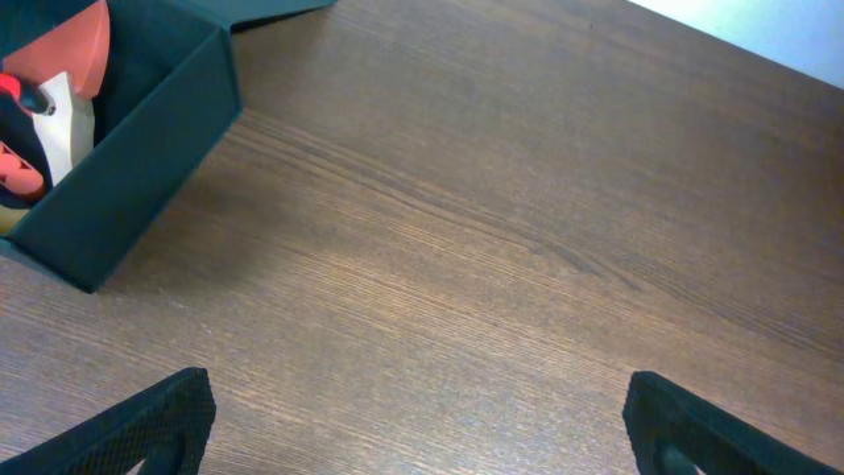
The lateral move that lines the hand up with the box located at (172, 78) is 0.152 m left.
The up/down offset of the box from the tool axis, in the tool frame, is 0.051 m up.
